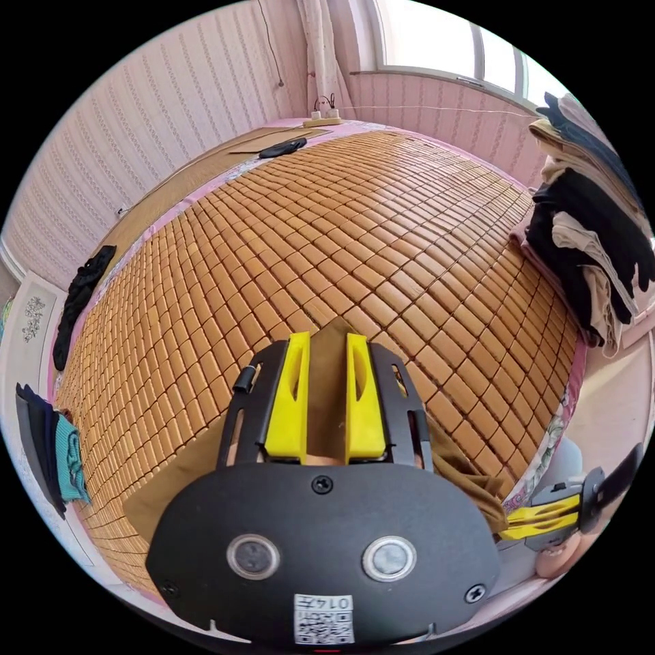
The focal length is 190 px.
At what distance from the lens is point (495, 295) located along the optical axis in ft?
0.673

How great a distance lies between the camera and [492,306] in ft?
0.657

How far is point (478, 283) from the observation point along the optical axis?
21.6cm

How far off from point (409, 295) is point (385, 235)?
114 mm

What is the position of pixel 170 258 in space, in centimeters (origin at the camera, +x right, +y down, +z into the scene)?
(-36.4, -17.2, 32.5)

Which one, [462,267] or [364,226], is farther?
[364,226]

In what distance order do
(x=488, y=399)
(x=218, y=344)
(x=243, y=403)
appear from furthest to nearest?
(x=218, y=344) > (x=488, y=399) > (x=243, y=403)

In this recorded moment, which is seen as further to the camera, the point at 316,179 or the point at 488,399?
the point at 316,179

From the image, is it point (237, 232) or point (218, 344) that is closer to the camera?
point (218, 344)

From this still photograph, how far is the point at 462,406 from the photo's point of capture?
16.5 centimetres

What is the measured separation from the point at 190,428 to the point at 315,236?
327 mm

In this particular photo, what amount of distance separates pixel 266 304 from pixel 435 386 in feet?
0.733

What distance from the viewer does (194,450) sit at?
15.0 centimetres

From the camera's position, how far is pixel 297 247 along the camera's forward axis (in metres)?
0.274

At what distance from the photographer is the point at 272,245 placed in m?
0.283

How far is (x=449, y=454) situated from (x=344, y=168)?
585 mm

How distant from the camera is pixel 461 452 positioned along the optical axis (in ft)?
0.482

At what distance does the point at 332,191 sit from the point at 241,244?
21.5cm

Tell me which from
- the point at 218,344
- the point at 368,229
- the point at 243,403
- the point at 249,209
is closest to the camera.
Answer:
the point at 243,403

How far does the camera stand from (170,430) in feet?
0.611

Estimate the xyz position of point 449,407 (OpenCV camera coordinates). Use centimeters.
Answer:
(12.3, 7.5, 16.7)

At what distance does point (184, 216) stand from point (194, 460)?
2.013ft

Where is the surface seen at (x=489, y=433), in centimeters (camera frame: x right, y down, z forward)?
(17.3, 10.8, 14.8)
